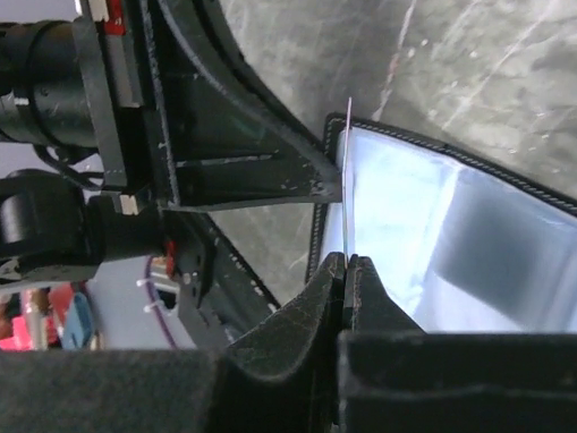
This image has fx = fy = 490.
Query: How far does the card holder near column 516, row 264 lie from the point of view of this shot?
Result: I'd estimate 189 millimetres.
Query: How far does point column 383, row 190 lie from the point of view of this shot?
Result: I'd estimate 250 millimetres.
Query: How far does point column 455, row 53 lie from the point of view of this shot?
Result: I'd estimate 204 millimetres.
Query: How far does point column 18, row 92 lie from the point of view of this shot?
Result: I'd estimate 230 millimetres.
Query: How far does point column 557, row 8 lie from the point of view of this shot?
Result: I'd estimate 163 millimetres.
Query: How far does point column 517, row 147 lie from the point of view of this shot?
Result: I'd estimate 183 millimetres.
